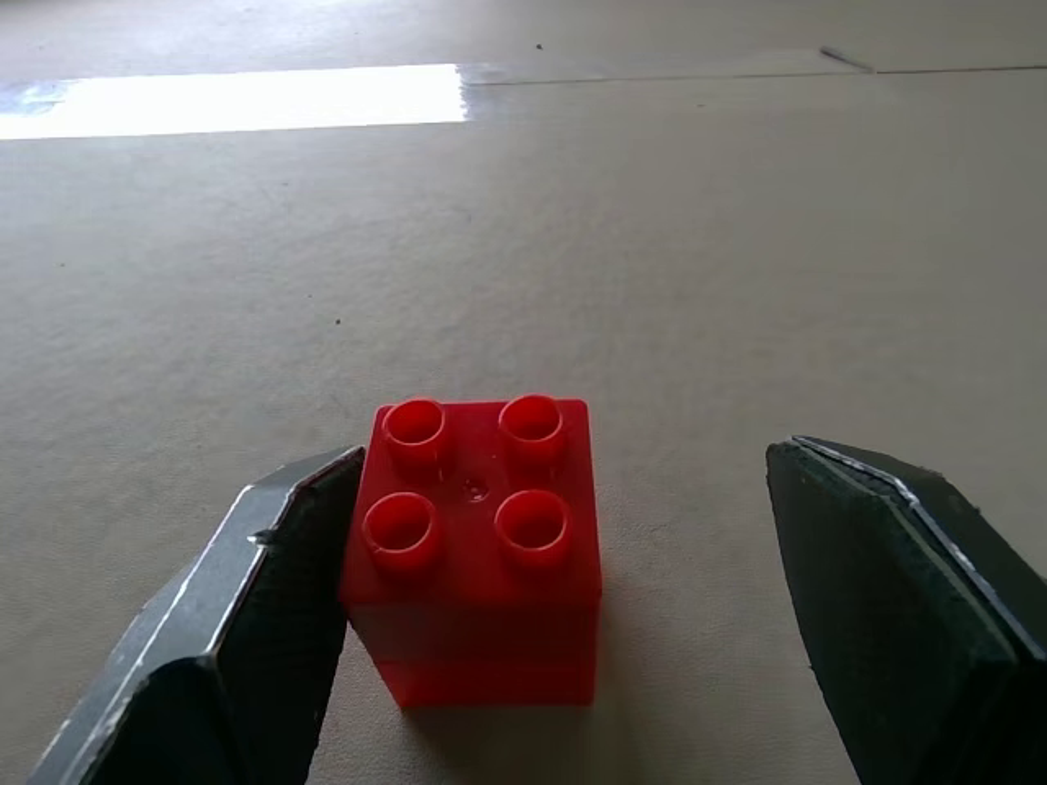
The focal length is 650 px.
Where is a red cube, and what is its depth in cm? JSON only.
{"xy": [475, 584], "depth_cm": 7.6}
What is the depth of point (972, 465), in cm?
12.6
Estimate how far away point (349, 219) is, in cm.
20.7
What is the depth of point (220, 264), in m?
0.194
